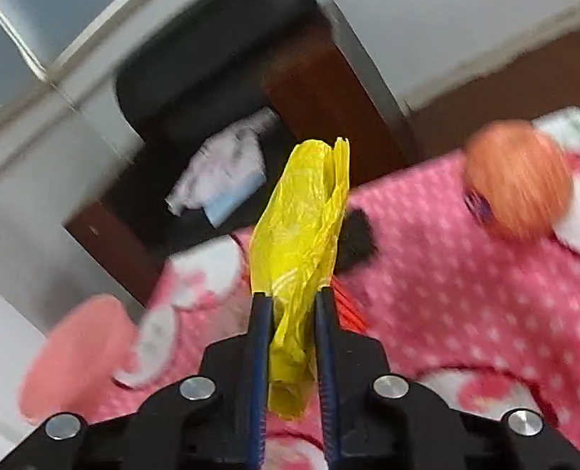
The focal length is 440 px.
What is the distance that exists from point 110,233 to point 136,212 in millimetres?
96

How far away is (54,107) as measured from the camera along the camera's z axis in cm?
161.6

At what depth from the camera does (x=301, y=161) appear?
0.514 feet

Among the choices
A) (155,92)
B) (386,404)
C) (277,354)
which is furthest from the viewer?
(155,92)

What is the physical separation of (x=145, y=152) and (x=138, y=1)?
0.607 meters

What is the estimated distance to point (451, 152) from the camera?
1.296 m

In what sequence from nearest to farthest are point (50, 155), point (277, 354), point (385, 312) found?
point (277, 354), point (385, 312), point (50, 155)

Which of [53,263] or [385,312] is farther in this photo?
[53,263]

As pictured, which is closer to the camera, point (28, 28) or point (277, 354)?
point (277, 354)

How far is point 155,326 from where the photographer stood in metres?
0.511

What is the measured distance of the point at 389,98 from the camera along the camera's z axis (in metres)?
1.387

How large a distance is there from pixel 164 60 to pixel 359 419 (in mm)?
1533

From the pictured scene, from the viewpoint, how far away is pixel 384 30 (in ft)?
4.741

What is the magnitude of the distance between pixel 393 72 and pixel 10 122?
4.891ft

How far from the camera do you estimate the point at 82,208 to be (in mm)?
1114

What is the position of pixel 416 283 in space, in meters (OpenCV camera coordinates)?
(0.096, 0.038, 0.325)

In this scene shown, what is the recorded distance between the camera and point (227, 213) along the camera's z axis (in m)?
1.042

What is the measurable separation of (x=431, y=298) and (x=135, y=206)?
104.6 centimetres

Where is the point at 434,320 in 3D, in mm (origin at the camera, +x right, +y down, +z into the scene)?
(100, 61, 291)

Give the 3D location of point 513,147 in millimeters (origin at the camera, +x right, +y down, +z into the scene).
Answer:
(147, -54, 258)

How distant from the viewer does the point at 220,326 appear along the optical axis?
1.443 feet

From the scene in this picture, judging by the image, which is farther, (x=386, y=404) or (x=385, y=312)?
(x=385, y=312)

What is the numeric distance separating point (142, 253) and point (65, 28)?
1105 millimetres
